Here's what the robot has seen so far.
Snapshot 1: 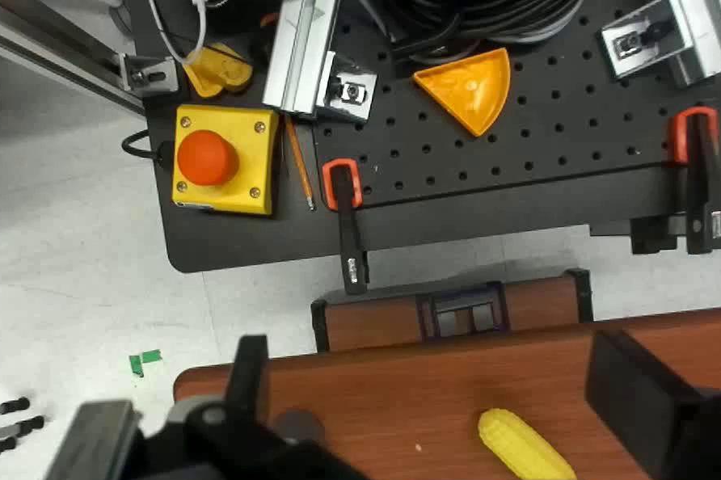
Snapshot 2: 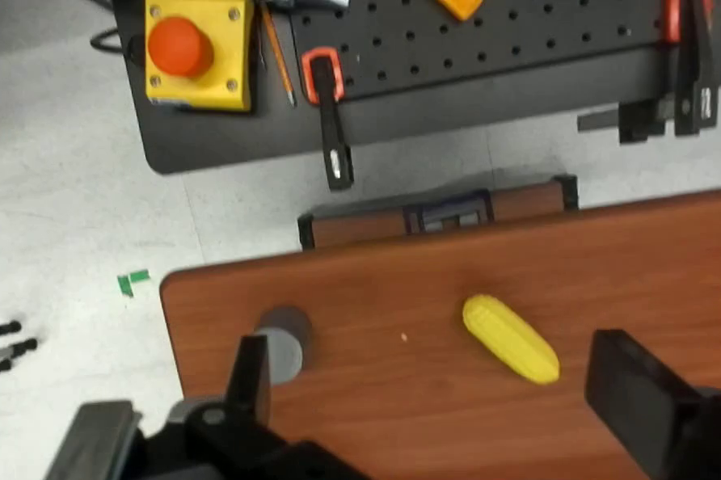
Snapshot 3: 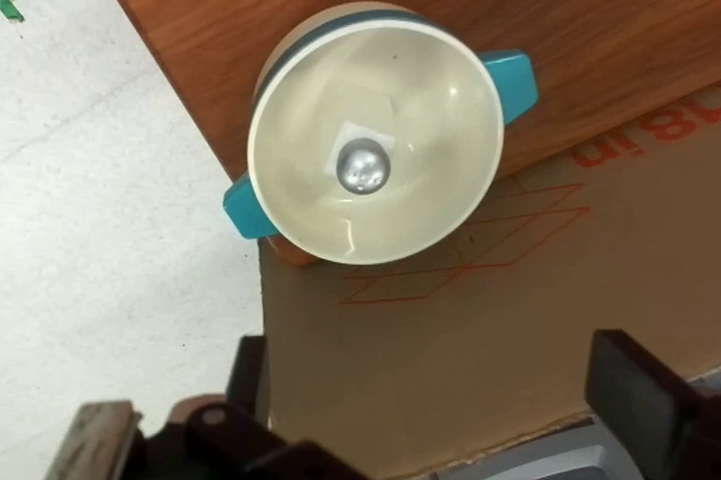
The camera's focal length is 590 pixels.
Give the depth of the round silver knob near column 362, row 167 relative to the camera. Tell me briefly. Roughly 0.268 meters from the viewpoint.
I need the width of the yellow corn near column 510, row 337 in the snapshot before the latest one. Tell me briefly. Maybe 0.033 meters.
